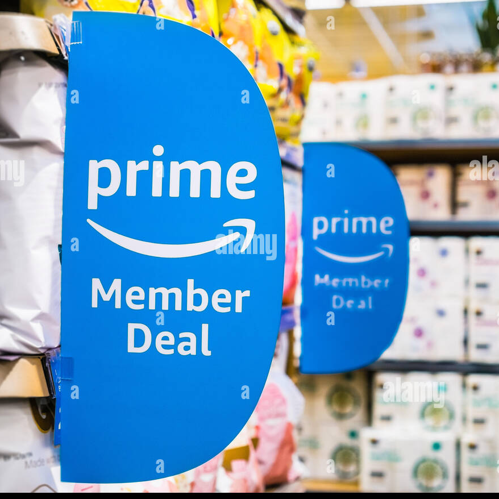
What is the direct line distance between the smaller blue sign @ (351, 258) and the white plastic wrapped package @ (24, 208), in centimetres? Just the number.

69.4

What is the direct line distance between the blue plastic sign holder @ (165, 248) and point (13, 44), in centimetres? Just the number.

23.7

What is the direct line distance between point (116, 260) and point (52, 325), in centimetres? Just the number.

10.9

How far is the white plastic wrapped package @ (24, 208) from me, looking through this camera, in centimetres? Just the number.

99.4

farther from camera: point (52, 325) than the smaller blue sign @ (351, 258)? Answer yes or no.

no

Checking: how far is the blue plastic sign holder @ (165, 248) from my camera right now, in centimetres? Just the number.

94.0

